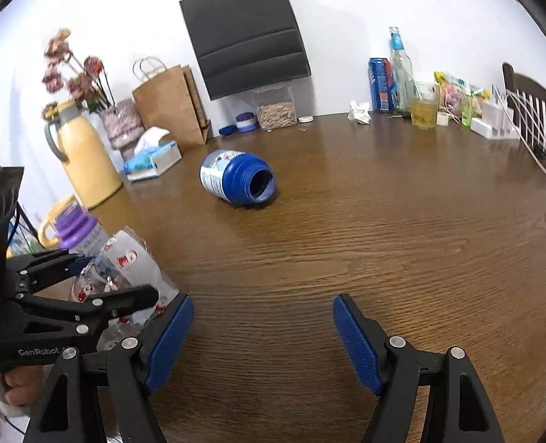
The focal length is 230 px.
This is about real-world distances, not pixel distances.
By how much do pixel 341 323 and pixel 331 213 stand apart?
0.153 meters

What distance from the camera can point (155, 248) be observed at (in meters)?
0.259

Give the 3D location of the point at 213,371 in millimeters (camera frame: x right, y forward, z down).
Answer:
(-40, 128, 101)

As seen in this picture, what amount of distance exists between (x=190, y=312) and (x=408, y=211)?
221 millimetres

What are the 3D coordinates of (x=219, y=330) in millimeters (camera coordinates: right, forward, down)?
(-40, 155, 81)

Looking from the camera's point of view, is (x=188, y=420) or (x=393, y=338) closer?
(x=393, y=338)

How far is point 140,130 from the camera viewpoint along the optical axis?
61.8 centimetres

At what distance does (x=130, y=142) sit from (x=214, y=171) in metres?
0.551

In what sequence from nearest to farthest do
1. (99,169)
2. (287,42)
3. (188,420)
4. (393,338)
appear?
(393,338)
(188,420)
(287,42)
(99,169)

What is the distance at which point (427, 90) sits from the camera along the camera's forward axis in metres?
0.415

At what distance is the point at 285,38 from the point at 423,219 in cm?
46.4

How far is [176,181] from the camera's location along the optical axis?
1.427 feet

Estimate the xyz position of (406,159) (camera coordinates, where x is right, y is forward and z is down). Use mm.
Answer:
(206, 304, -98)

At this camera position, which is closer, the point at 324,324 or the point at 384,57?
the point at 324,324

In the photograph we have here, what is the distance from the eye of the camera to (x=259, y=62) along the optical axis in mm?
439

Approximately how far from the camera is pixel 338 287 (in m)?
0.165

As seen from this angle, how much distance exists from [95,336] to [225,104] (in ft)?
2.280

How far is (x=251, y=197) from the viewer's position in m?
0.249

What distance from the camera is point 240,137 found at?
59.3 centimetres

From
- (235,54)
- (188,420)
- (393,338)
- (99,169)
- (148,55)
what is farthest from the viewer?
(148,55)

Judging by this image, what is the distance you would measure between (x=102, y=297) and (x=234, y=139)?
55.5 centimetres

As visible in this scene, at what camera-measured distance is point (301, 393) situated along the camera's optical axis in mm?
107

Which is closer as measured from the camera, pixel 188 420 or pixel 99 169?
pixel 188 420
